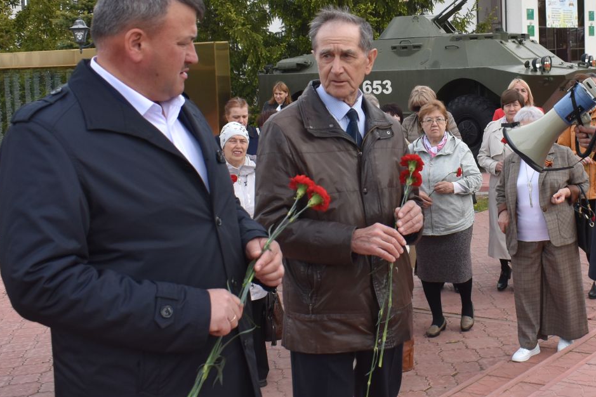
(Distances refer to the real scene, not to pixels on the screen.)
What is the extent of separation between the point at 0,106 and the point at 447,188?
1222 centimetres

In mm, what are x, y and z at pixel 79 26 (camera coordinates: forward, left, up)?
(13521, 3260, 2603)

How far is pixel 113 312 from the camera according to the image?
203 centimetres

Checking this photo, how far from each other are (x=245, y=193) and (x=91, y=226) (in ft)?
13.5

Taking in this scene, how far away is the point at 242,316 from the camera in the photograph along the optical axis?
2298mm

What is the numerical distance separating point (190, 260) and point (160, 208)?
0.15 meters

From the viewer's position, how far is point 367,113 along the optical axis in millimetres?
3287

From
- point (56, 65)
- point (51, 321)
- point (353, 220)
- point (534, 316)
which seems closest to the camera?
point (51, 321)

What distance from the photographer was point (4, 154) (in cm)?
211

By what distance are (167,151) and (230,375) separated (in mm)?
604

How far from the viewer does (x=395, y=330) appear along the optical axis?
3204 millimetres

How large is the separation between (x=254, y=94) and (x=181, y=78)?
67.4ft

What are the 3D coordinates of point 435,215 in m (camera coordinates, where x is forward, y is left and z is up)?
(6.44, -1.01, -0.13)

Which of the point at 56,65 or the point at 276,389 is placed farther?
the point at 56,65

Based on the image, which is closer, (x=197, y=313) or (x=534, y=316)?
(x=197, y=313)

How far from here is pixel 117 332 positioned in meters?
2.06

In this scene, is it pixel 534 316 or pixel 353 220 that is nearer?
pixel 353 220

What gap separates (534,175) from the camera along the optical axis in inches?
222

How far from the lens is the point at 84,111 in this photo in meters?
2.13

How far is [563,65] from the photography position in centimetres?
1691

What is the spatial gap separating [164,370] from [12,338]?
5.30 metres

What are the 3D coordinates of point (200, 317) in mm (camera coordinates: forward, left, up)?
(2107, 219, -272)

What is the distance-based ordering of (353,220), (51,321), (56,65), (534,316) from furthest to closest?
(56,65)
(534,316)
(353,220)
(51,321)
